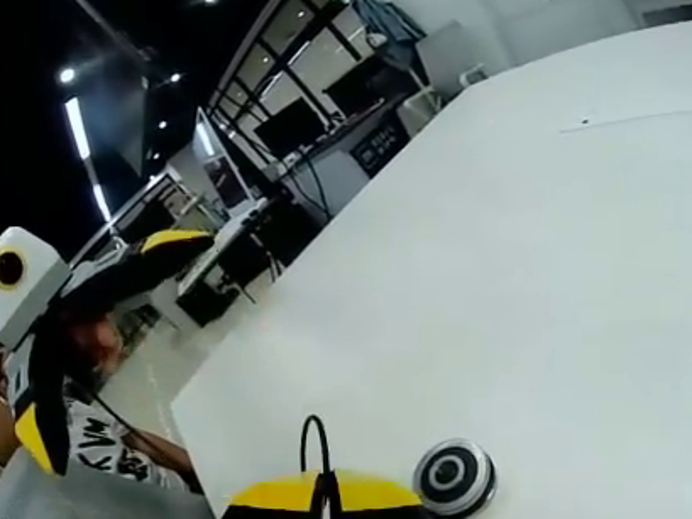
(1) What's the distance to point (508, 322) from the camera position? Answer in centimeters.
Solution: Its depth is about 23.0 centimeters.
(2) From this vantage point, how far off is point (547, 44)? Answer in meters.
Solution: 0.885 meters, roughly.
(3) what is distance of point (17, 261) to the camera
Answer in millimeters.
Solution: 165 millimeters, roughly.
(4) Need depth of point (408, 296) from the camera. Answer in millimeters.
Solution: It's about 336 millimeters away.
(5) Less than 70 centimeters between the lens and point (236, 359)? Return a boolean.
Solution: True
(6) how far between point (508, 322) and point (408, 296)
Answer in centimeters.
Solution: Roughly 11.9 centimeters in a straight line.
